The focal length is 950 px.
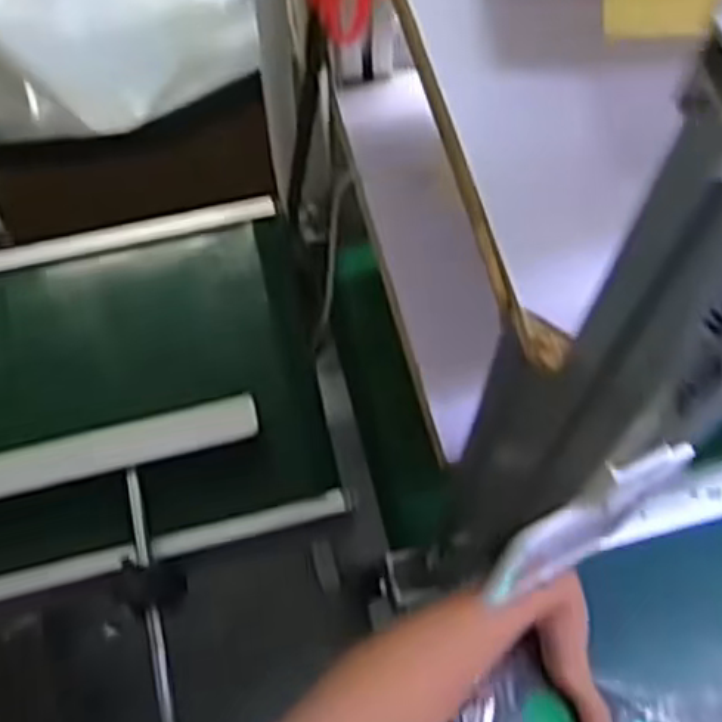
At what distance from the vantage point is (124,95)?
112.6 centimetres

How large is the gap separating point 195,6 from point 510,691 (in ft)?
2.808

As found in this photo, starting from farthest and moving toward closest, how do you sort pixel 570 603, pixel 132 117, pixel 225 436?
1. pixel 132 117
2. pixel 225 436
3. pixel 570 603

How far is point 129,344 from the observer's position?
85.2cm

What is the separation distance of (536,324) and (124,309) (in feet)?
1.862

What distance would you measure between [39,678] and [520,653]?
28.12 inches

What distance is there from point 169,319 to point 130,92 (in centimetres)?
42.1

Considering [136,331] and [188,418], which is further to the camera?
[136,331]

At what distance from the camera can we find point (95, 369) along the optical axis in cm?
87.2

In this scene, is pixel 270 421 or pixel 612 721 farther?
pixel 270 421

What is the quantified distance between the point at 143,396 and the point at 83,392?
0.065 metres

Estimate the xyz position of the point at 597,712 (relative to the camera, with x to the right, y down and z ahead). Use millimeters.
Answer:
(152, 224, 627)

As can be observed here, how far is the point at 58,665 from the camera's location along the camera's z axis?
3.812 feet

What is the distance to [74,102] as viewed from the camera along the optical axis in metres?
1.136

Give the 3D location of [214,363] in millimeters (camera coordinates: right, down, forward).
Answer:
(-126, 1, 826)

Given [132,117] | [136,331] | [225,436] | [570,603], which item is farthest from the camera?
[132,117]

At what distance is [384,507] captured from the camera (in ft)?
2.774

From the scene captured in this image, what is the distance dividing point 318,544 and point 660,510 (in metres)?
0.343

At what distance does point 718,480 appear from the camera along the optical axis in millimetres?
823

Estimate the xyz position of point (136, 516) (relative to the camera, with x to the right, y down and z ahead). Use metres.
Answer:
(-0.164, 0.111, 0.714)

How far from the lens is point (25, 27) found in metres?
1.141

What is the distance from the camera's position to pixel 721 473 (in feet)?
2.696

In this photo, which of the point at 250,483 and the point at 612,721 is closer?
the point at 612,721
